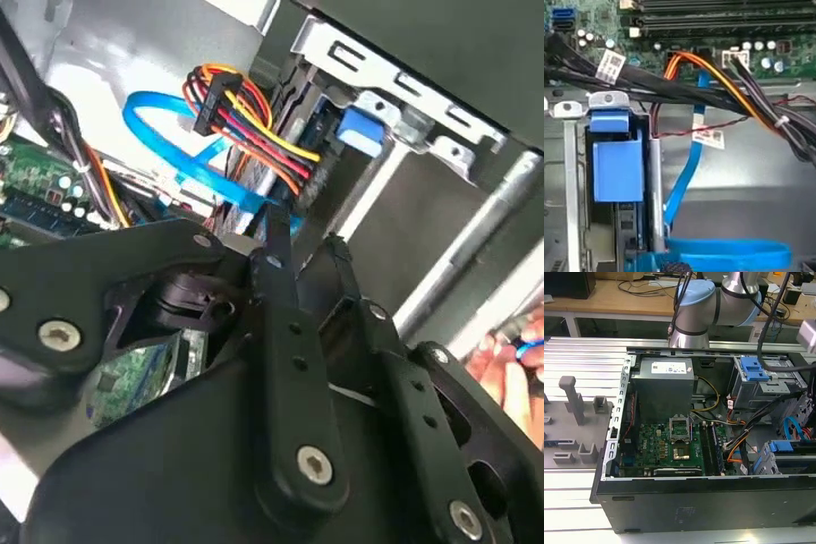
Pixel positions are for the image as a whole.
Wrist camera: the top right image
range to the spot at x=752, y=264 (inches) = 7.6
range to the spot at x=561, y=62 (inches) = 10.5
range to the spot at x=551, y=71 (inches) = 10.5
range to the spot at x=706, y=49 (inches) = 12.3
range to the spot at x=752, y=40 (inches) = 12.6
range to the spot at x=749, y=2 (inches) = 12.6
